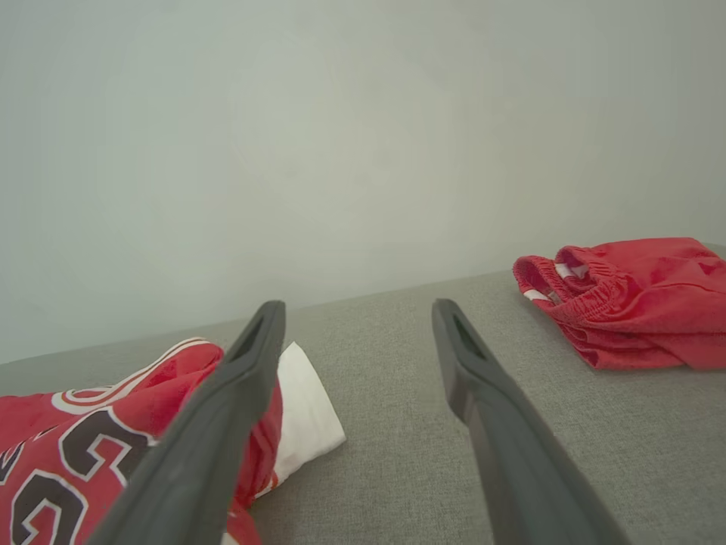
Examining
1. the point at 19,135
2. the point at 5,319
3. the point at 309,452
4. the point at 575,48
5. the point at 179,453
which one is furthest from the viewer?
the point at 5,319

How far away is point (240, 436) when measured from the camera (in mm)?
78

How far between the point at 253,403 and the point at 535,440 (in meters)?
0.059

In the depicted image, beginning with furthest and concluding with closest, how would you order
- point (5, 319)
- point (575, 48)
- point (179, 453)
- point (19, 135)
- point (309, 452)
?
point (5, 319) → point (19, 135) → point (575, 48) → point (309, 452) → point (179, 453)

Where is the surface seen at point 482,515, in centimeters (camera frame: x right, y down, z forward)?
(5.7, 11.7, 17.5)

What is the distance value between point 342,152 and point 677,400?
43.2 centimetres

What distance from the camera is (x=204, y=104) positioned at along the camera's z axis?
48.7 centimetres

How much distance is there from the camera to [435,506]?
0.184 meters

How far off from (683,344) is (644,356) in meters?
0.022

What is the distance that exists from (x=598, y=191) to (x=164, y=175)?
0.604 metres

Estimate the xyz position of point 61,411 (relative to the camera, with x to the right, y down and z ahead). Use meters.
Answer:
(-0.233, 0.107, 0.284)

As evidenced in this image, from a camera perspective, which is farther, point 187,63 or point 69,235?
point 69,235

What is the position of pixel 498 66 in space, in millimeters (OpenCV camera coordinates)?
(167, -253, 446)

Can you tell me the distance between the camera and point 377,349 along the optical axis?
1.018 ft

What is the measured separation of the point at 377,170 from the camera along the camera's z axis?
0.506 metres

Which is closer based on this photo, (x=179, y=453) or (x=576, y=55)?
(x=179, y=453)

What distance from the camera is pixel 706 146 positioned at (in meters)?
0.462

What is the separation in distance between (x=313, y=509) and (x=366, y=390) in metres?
0.087

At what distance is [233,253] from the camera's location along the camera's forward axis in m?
0.566

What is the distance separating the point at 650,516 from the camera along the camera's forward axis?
0.157 meters

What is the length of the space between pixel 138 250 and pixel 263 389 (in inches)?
22.90

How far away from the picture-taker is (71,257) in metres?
0.582

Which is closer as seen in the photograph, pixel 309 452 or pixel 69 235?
pixel 309 452
